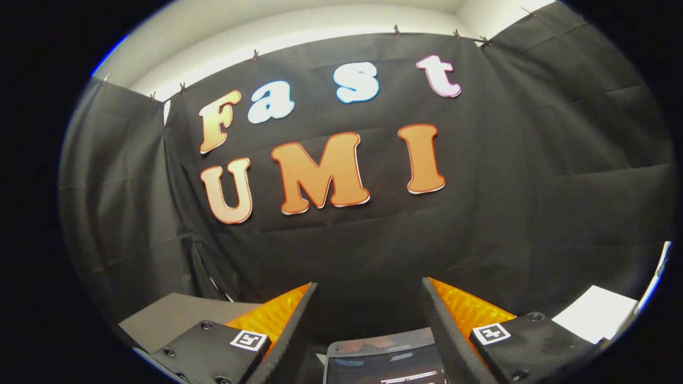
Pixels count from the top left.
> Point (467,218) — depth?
The depth is 32.3 in.
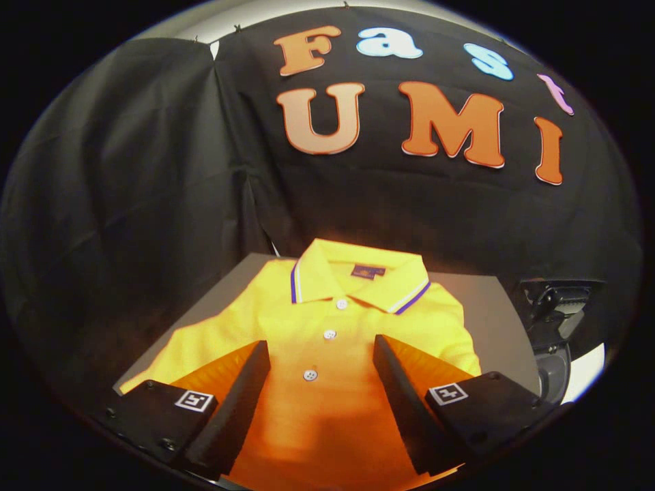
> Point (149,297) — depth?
The depth is 21.1 in.
